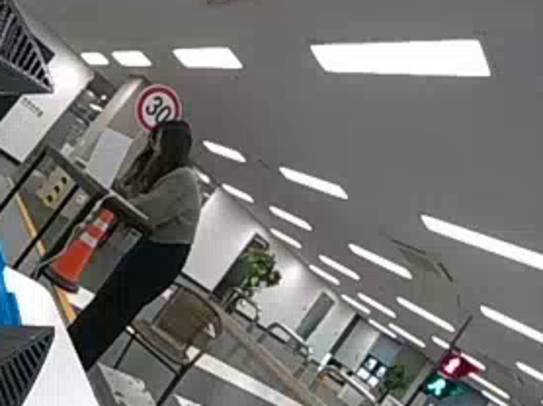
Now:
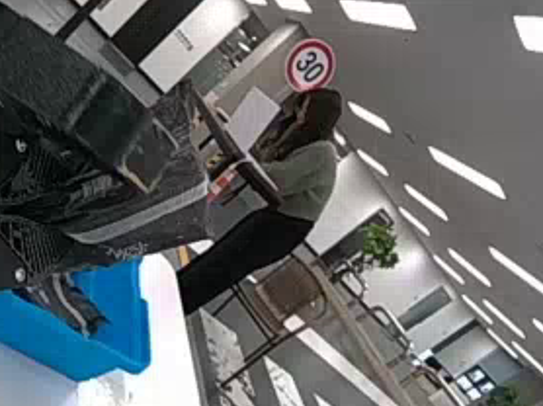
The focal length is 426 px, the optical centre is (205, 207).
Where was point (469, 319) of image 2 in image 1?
[352, 315]
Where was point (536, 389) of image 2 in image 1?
[416, 360]
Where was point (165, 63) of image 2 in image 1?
[15, 133]
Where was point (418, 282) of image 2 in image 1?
[303, 292]
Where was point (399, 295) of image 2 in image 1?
[290, 309]
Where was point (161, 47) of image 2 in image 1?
[8, 117]
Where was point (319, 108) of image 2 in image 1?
[171, 137]
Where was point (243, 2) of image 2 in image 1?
[85, 65]
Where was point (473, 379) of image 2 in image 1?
[369, 368]
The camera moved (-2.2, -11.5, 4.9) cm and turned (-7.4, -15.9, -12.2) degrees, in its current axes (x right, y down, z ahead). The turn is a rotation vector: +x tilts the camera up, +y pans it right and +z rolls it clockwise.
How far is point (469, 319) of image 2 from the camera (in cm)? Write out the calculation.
In image 1: (352, 315)
Lens distortion: small
Without the rotation = (352, 315) rotated by (7.4, 15.9, 12.2) degrees = (469, 314)
Shift in y = 314 - 319 = -5 px, too small to triangulate
Estimated depth: about 760.3 cm
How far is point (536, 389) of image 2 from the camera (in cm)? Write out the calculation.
In image 1: (416, 360)
Lens distortion: small
Without the rotation = (416, 360) rotated by (7.4, 15.9, 12.2) degrees = (534, 382)
Shift in y = 382 - 389 = -7 px, too small to triangulate
Estimated depth: about 678.2 cm
